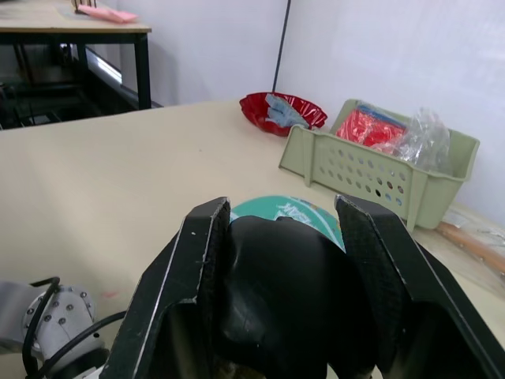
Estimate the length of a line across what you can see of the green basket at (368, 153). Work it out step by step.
Actual size ~ 24.2 cm
Edges: (312, 131), (457, 190)
Size in the image = sqrt((457 - 312)**2 + (190 - 131)**2) = 157 px
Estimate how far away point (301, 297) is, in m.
0.07
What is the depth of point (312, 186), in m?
0.60
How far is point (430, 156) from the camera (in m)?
0.52
